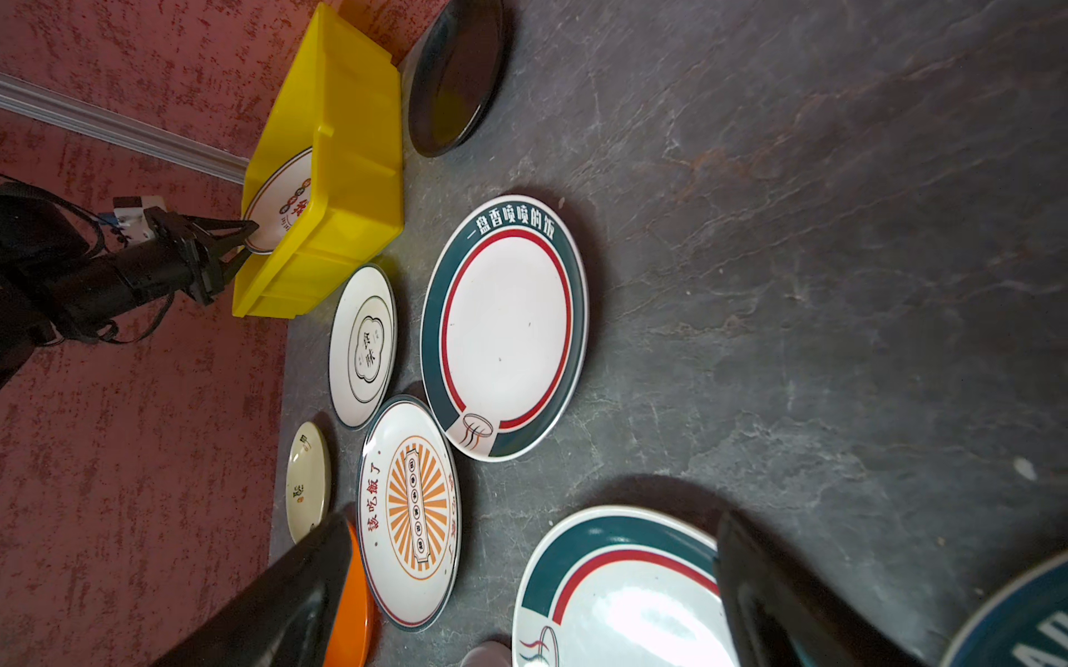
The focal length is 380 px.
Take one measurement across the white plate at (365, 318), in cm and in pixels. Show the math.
Physical span ≈ 17.6 cm
Edges: (355, 426), (370, 264)
Apparent span = √((370 − 355)² + (426 − 264)²) = 163 px
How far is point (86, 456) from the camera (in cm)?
54.4
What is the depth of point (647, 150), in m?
0.223
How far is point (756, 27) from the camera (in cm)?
18.7
